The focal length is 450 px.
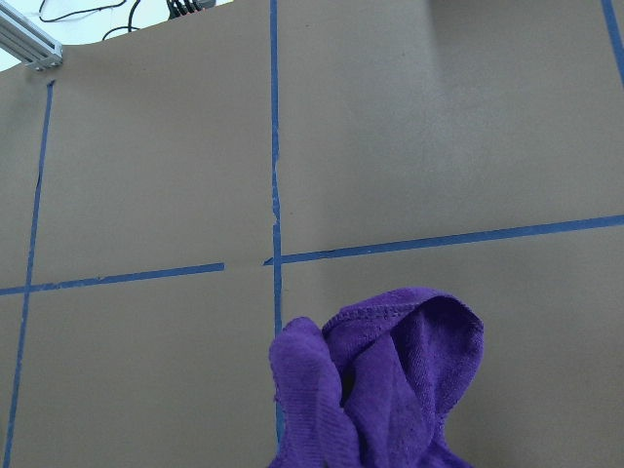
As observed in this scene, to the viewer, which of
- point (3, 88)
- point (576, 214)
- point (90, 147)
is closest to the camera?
point (576, 214)

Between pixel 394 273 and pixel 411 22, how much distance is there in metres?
0.32

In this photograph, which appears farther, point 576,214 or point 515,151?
point 515,151

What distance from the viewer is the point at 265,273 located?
55.0 cm

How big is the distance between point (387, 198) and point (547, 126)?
18.8 cm

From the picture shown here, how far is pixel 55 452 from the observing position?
0.58 metres

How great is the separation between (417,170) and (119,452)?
49.7 cm

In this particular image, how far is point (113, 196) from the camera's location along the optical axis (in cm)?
65.3

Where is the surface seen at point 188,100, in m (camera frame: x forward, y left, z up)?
(0.653, 0.180, 0.191)

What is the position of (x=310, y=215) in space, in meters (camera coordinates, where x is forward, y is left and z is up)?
(0.551, 0.003, 0.020)

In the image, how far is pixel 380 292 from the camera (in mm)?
502

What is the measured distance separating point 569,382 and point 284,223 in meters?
0.34

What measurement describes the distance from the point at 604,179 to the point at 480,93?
163 mm

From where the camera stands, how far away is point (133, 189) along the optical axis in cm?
64.4

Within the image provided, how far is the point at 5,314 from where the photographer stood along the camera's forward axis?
0.66m

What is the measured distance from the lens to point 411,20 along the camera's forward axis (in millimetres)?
572

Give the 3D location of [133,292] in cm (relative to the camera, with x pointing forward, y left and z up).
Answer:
(60.2, 24.0, -8.1)

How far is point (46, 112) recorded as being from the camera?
2.424ft

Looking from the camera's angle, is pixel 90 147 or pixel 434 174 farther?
pixel 90 147

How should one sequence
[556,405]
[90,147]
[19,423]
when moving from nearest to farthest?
[556,405], [19,423], [90,147]

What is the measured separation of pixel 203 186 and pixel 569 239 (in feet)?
1.45

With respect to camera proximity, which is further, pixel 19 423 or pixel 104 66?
pixel 104 66

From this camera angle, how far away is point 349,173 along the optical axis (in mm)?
548
